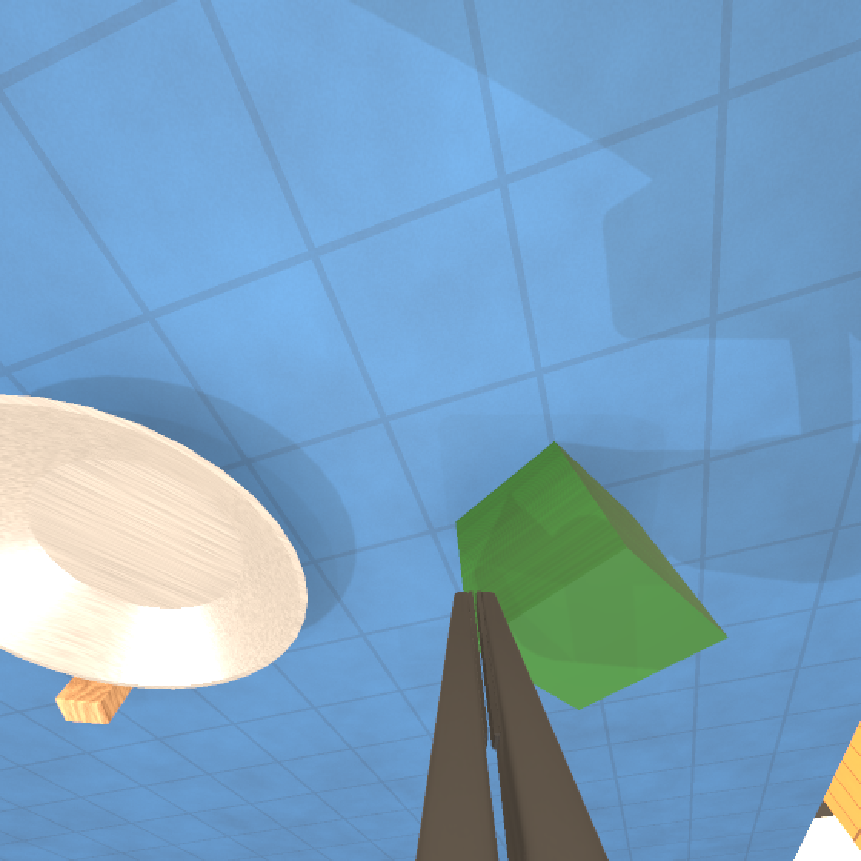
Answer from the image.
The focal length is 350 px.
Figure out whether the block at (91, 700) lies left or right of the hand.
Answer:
Left
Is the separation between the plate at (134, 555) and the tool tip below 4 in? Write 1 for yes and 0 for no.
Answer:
0
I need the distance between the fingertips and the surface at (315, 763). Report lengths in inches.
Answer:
11.2 in
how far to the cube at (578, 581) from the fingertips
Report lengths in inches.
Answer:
1.1 in
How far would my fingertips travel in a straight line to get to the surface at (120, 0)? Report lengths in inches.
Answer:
6.7 in
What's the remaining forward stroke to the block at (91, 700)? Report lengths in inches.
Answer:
1.3 in
